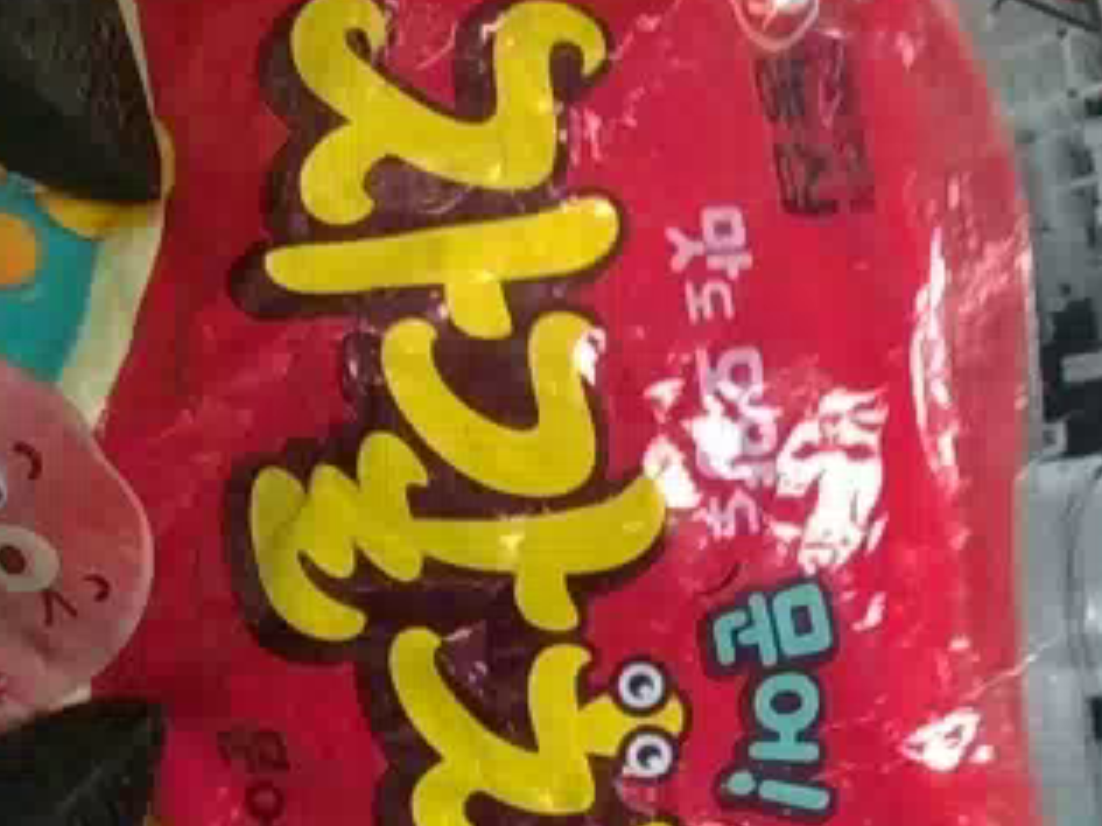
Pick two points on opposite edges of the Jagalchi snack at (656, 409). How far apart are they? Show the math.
Physical size ≈ 11.3 cm
Edges: (104, 429), (1023, 397)
Size in pixels = √((1023 − 104)² + (429 − 397)²) = 920 px
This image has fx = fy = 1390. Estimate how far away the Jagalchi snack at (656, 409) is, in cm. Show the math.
Distance from the camera = focal length × physical size ÷ size in pixels = 1390 × 11.3 ÷ 920 = 17.1 cm
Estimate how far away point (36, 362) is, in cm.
17.1
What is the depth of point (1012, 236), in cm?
16.8
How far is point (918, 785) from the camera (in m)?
0.165
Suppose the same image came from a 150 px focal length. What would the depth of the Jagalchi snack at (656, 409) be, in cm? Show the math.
Distance from the camera = focal length × physical size ÷ size in pixels = 150 × 11.3 ÷ 920 = 1.8 cm
